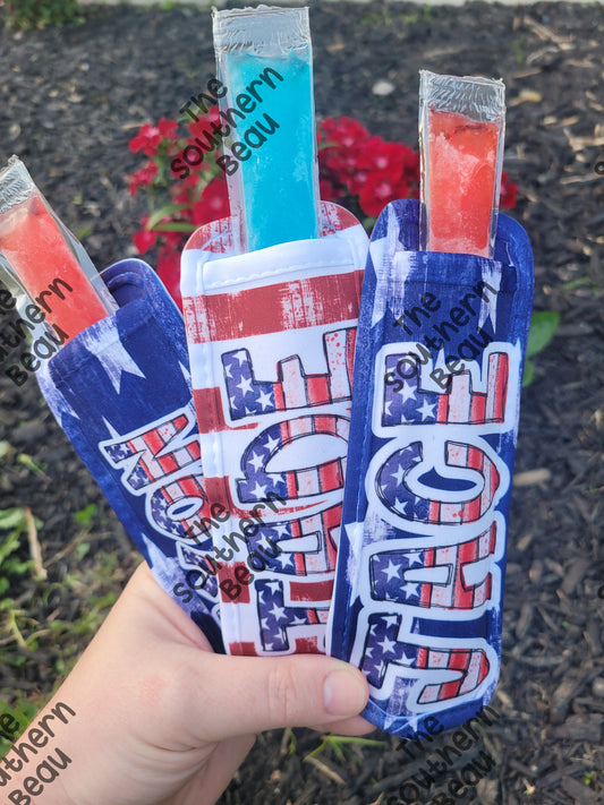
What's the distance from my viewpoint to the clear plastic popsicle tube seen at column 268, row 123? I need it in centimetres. It's roughly 35.6 centimetres from the lens.
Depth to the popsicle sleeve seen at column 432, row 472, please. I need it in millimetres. It's roughly 369 millimetres from the lens.
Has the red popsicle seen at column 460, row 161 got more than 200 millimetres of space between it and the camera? yes
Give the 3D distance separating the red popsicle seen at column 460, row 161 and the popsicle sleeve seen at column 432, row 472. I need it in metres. Straight line: 0.107 metres.
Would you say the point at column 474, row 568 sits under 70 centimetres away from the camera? yes
